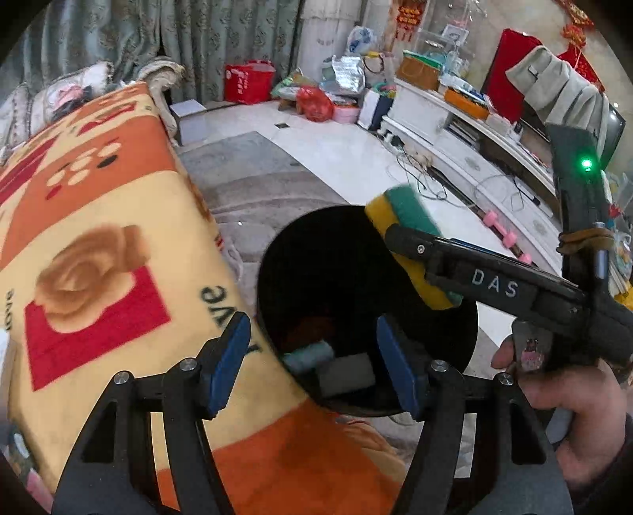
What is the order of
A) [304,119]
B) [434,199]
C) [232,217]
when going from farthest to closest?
[304,119]
[434,199]
[232,217]

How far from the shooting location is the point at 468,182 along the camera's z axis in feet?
3.923

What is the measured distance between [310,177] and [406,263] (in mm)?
1020

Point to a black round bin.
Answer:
(301,258)

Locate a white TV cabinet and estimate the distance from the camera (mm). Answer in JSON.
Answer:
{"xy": [467, 151], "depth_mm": 1122}

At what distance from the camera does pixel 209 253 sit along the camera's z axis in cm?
17.6

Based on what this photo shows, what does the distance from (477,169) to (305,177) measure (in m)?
1.009

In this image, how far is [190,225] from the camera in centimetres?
18.8

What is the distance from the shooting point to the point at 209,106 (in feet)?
5.104

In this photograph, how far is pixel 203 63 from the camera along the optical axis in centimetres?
130.3

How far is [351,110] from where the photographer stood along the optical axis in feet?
5.122

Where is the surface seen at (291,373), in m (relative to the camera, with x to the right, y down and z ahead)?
(-0.013, 0.069, 0.135)

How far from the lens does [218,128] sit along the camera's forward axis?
4.309 ft

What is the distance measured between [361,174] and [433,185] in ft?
1.543

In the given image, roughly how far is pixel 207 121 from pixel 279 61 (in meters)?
0.988

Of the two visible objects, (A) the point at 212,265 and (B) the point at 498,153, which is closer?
(A) the point at 212,265

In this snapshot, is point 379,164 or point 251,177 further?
point 379,164

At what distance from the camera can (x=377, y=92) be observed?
1.412 meters

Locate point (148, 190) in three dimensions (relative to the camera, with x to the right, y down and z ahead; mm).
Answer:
(-172, -71, 206)

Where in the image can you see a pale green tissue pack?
(309,355)
